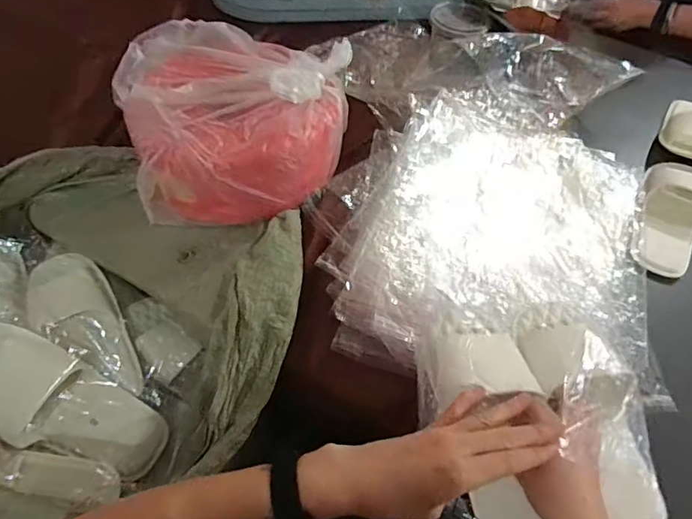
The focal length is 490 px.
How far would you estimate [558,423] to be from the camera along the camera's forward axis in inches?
16.18

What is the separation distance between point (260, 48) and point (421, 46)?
374mm

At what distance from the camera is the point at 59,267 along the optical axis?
67.0cm

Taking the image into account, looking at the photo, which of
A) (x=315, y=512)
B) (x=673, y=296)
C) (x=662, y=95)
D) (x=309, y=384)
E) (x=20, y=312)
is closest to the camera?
(x=315, y=512)

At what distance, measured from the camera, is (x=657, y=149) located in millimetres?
813

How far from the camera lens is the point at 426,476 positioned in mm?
369

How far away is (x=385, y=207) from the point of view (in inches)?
26.01

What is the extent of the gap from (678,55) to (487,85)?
34.06 inches

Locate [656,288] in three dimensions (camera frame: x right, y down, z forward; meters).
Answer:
(0.441, 0.042, 0.693)

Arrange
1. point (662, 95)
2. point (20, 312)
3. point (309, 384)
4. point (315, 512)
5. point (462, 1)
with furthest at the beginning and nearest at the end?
point (662, 95) > point (462, 1) > point (20, 312) > point (309, 384) > point (315, 512)

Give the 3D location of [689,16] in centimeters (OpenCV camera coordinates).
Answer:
(70.5, -49.9, 101.8)

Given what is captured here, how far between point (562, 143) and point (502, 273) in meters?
0.27

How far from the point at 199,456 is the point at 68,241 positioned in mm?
373

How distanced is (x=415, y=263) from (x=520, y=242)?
157 millimetres

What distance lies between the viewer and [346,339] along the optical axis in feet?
1.97

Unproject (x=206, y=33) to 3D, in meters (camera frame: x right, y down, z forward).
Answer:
(-0.195, -0.317, 0.706)

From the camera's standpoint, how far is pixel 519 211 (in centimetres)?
69.6

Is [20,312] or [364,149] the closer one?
[20,312]

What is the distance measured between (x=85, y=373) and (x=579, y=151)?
75.7 cm

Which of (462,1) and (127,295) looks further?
(462,1)

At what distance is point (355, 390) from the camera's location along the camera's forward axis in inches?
22.79

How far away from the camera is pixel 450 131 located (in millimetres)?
730

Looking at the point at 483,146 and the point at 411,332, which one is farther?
the point at 483,146
